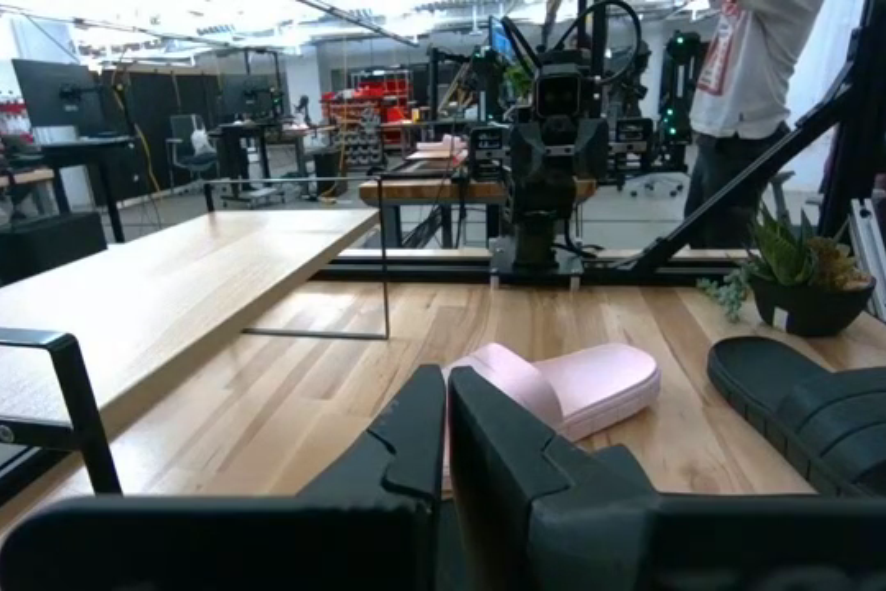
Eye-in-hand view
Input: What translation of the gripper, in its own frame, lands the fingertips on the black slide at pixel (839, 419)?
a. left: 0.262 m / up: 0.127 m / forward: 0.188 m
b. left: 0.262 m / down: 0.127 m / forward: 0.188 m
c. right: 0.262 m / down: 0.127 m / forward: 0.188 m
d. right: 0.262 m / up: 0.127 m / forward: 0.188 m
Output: c
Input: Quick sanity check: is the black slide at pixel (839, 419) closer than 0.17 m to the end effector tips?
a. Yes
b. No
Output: b
